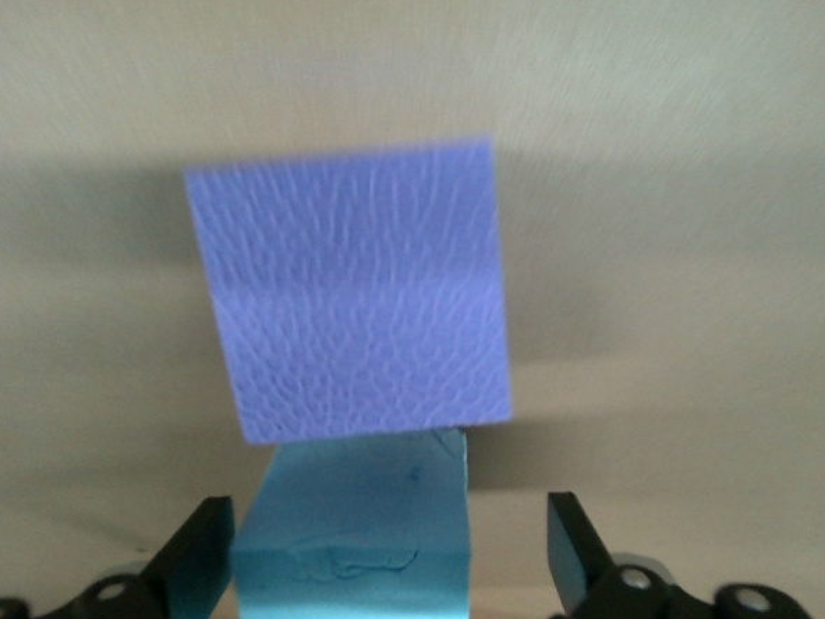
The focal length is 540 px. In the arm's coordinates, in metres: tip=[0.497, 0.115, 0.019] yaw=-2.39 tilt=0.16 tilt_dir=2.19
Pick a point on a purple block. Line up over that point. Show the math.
Purple block: pixel (356, 268)
Spot straight below the gripper: (393, 512)
Error right in the image: about -0.003 m
Error up in the image: about 0.082 m
Image right, in the arm's axes = (cos(yaw), sin(yaw)) = (cos(-2.39), sin(-2.39)) = (-0.731, -0.683)
Image up, in the arm's axes = (-sin(yaw), cos(yaw)) = (0.683, -0.731)
Move = error right * image right + error up * image up = -0.003 * (-0.731, -0.683) + 0.082 * (0.683, -0.731) = (0.058, -0.058) m
New position = tip + move = (0.497, 0.115) + (0.058, -0.058) = (0.555, 0.057) m
Distance to move = sqrt(0.058^2 + (-0.058)^2) = 0.082 m
Lined up to begin with (within 0.02 m)? 0.082 >= 0.02, so no
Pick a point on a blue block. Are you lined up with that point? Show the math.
Blue block: pixel (351, 554)
Spot straight below the gripper: (393, 512)
Error right in the image: about -0.006 m
Error up in the image: about 0.018 m (as if seen from straight overhead; perspective puts the point's pixel below the landing spot)
Image right, in the arm's axes = (cos(yaw), sin(yaw)) = (cos(-2.39), sin(-2.39)) = (-0.731, -0.683)
Image up, in the arm's axes = (-sin(yaw), cos(yaw)) = (0.683, -0.731)
Move = error right * image right + error up * image up = -0.006 * (-0.731, -0.683) + 0.018 * (0.683, -0.731) = (0.017, -0.009) m
New position = tip + move = (0.497, 0.115) + (0.017, -0.009) = (0.514, 0.106) m
Distance to move = sqrt(0.017^2 + (-0.009)^2) = 0.019 m
Lined up (within 0.02 m)? 0.019 < 0.02, so yes
